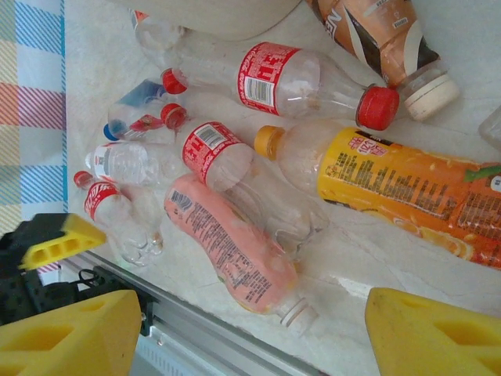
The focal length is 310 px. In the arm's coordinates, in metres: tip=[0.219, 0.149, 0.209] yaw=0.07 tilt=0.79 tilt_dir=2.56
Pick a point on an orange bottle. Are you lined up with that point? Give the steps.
Orange bottle: at (407, 192)
Spot straight below the gripper: (404, 227)
Offset right in the image ≈ 0.014 m
Offset up in the image ≈ 0.030 m
Image right, in the arm's axes = (cos(yaw), sin(yaw)) = (cos(0.07), sin(0.07)) = (0.998, 0.070)
Image up, in the arm's axes = (-sin(yaw), cos(yaw)) = (-0.070, 0.998)
Move = offset right × image right + offset up × image up = 0.014 × (0.998, 0.070) + 0.030 × (-0.070, 0.998) = (0.012, 0.031) m
New position = tip + move = (0.219, 0.149) + (0.012, 0.031) = (0.231, 0.180) m
Distance to move = √(0.012² + 0.031²) = 0.033 m
Lined up (within 0.02 m)? 0.033 ≥ 0.02, so no
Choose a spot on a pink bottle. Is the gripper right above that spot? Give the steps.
Pink bottle: at (235, 254)
Spot straight below the gripper: (404, 227)
Offset right in the image ≈ -0.133 m
Offset up in the image ≈ -0.030 m
Image right, in the arm's axes = (cos(yaw), sin(yaw)) = (cos(0.07), sin(0.07)) = (0.998, 0.070)
Image up, in the arm's axes = (-sin(yaw), cos(yaw)) = (-0.070, 0.998)
Move = offset right × image right + offset up × image up = -0.133 × (0.998, 0.070) + (-0.030) × (-0.070, 0.998) = (-0.131, -0.039) m
New position = tip + move = (0.219, 0.149) + (-0.131, -0.039) = (0.088, 0.110) m
Distance to move = √((-0.131)² + (-0.039)²) = 0.137 m
Lined up (within 0.02 m)? 0.137 ≥ 0.02, so no
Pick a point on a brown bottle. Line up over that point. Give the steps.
Brown bottle: at (376, 31)
Spot straight below the gripper: (404, 227)
Offset right in the image ≈ -0.006 m
Offset up in the image ≈ 0.141 m
Image right, in the arm's axes = (cos(yaw), sin(yaw)) = (cos(0.07), sin(0.07)) = (0.998, 0.070)
Image up, in the arm's axes = (-sin(yaw), cos(yaw)) = (-0.070, 0.998)
Move = offset right × image right + offset up × image up = -0.006 × (0.998, 0.070) + 0.141 × (-0.070, 0.998) = (-0.016, 0.140) m
New position = tip + move = (0.219, 0.149) + (-0.016, 0.140) = (0.203, 0.289) m
Distance to move = √((-0.016)² + 0.140²) = 0.141 m
Lined up before moving (within 0.02 m)? 0.141 ≥ 0.02, so no
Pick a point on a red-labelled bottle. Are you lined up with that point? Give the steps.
Red-labelled bottle: at (290, 78)
Spot straight below the gripper: (404, 227)
Offset right in the image ≈ -0.071 m
Offset up in the image ≈ 0.120 m
Image right, in the arm's axes = (cos(yaw), sin(yaw)) = (cos(0.07), sin(0.07)) = (0.998, 0.070)
Image up, in the arm's axes = (-sin(yaw), cos(yaw)) = (-0.070, 0.998)
Move = offset right × image right + offset up × image up = -0.071 × (0.998, 0.070) + 0.120 × (-0.070, 0.998) = (-0.079, 0.115) m
New position = tip + move = (0.219, 0.149) + (-0.079, 0.115) = (0.140, 0.264) m
Distance to move = √((-0.079)² + 0.115²) = 0.140 m
Lined up (within 0.02 m)? 0.140 ≥ 0.02, so no
